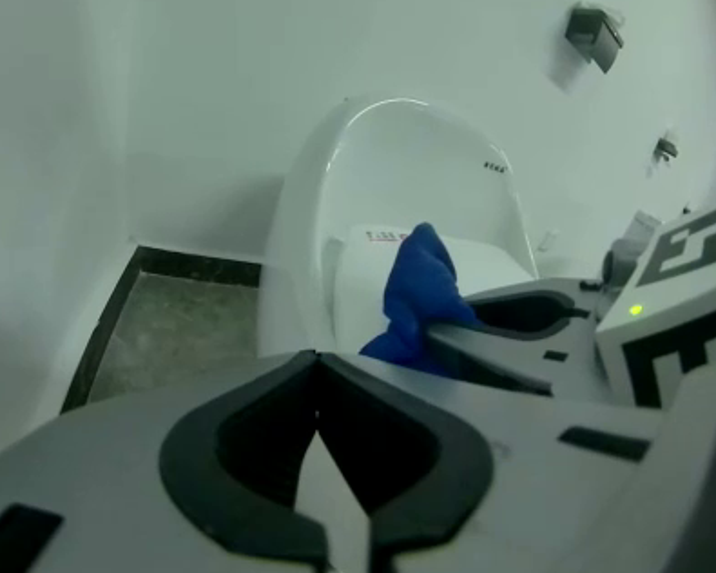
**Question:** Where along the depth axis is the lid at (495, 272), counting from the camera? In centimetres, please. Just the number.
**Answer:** 37.8

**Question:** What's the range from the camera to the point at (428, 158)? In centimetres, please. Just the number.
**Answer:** 36.4

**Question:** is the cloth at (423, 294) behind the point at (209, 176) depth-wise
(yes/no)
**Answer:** No.

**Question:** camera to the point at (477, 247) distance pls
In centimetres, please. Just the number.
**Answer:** 41.2

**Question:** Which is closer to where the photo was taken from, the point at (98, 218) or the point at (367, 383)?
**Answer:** point at (367, 383)

